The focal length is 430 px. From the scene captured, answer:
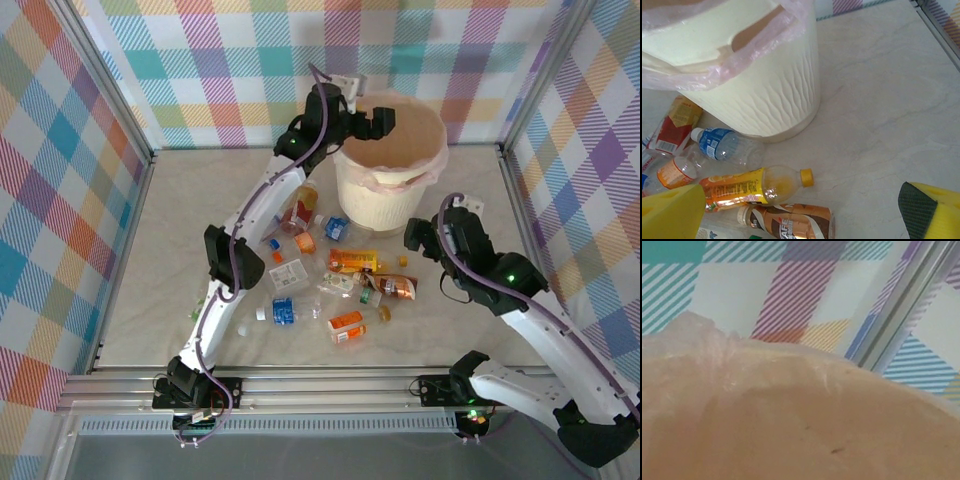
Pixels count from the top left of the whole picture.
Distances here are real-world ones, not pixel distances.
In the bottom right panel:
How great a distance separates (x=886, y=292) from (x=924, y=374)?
13.1 centimetres

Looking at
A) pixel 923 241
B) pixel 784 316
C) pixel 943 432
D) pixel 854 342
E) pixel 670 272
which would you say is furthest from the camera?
pixel 854 342

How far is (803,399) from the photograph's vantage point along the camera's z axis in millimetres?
212

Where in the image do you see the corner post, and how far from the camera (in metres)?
(939, 257), 0.557 metres

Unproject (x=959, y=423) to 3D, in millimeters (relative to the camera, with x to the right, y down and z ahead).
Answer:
(75, 30, 202)

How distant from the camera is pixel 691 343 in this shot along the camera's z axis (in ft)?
0.58

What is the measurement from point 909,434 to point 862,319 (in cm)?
40.3

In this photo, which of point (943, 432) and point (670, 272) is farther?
point (670, 272)

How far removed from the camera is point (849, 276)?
503 millimetres

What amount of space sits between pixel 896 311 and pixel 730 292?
0.29 meters

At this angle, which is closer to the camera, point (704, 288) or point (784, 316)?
point (704, 288)

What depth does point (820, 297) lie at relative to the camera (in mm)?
490

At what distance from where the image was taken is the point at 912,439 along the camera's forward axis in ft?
0.69

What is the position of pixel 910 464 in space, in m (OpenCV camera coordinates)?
(0.056, 0.053, 0.214)

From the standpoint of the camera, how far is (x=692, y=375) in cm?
17.9

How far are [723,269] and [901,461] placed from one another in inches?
8.87

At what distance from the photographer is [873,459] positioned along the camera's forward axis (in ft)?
0.72

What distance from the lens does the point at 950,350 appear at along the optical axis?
0.59m
